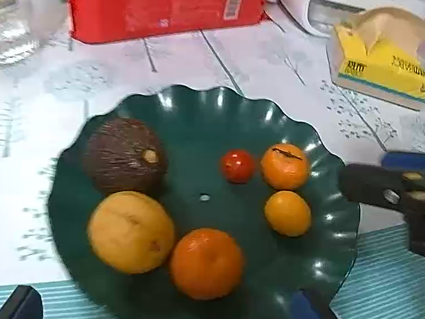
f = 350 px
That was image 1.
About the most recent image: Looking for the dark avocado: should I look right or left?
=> left
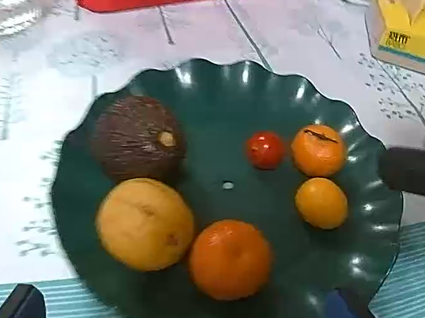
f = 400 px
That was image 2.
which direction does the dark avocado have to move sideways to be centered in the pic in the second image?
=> right
